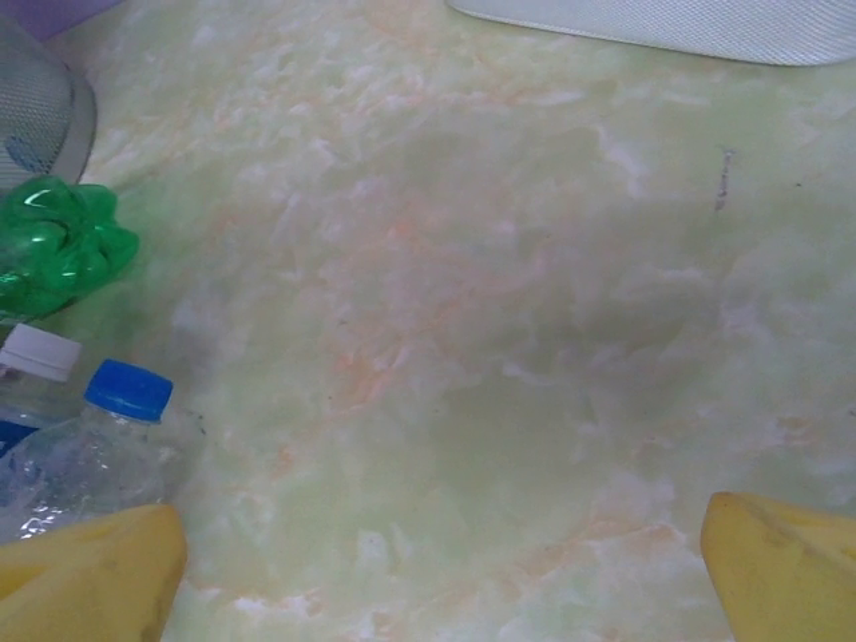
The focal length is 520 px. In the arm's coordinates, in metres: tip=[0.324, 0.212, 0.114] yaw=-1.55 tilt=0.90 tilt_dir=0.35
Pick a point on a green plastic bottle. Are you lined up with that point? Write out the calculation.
Green plastic bottle: pixel (63, 246)
Where the gripper would land, going straight down: (551, 531)
Gap right in the image ≈ -0.221 m
Gap up in the image ≈ 0.138 m
Image right, in the arm's axes = (cos(yaw), sin(yaw)) = (cos(-1.55), sin(-1.55)) = (0.021, -1.000)
Image up, in the arm's axes = (-sin(yaw), cos(yaw)) = (1.000, 0.021)
Move = gap right × image right + gap up × image up = -0.221 × (0.021, -1.000) + 0.138 × (1.000, 0.021) = (0.133, 0.224) m
Goal = tip + move = (0.324, 0.212) + (0.133, 0.224) = (0.457, 0.436) m
Distance to move = √(0.133² + 0.224²) = 0.261 m
Lined up (within 0.02 m)? 0.261 ≥ 0.02, so no
